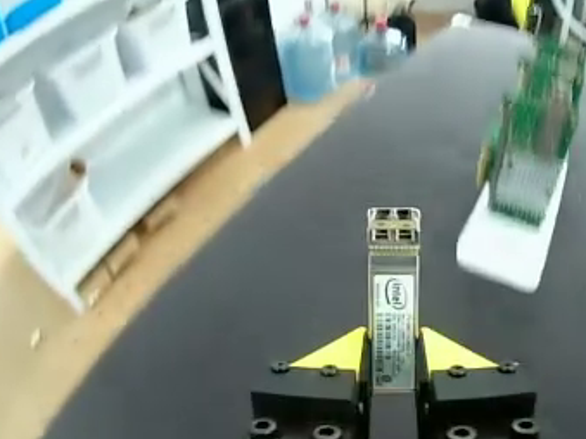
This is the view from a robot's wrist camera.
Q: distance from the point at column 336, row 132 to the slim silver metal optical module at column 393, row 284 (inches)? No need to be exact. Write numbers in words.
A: Sixteen inches.
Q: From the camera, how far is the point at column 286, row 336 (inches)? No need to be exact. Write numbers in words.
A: Eleven inches.
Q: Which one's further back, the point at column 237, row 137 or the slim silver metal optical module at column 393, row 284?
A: The point at column 237, row 137.
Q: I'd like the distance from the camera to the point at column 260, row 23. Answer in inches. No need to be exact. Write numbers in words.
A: Sixty-four inches.
